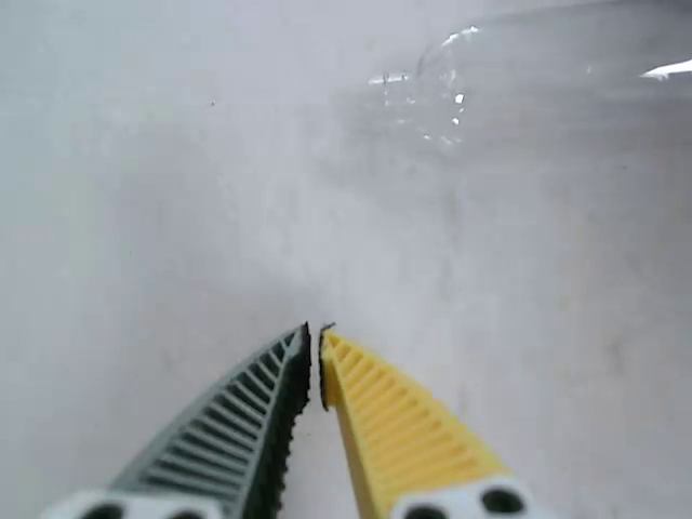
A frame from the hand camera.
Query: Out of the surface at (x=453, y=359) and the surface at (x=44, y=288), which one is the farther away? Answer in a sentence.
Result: Depth comparison of the surface at (x=453, y=359) and the surface at (x=44, y=288): the farther is the surface at (x=44, y=288).
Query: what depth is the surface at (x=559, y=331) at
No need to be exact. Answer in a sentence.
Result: The distance between the lens and the surface at (x=559, y=331) is 15cm.
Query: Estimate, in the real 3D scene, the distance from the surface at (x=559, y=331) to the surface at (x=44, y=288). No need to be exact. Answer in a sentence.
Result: From the surface at (x=559, y=331) to the surface at (x=44, y=288) it is 19cm.
